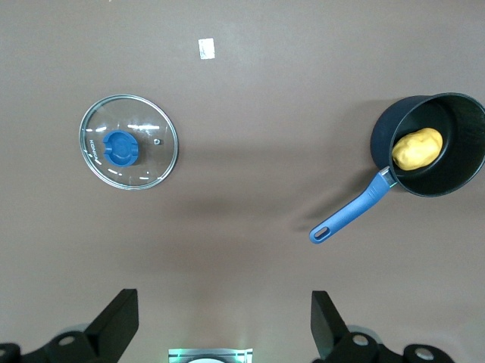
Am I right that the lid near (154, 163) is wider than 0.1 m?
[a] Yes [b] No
a
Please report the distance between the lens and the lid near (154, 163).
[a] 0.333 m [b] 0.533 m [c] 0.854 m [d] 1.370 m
b
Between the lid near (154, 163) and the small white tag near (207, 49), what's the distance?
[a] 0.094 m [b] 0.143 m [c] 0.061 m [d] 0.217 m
d
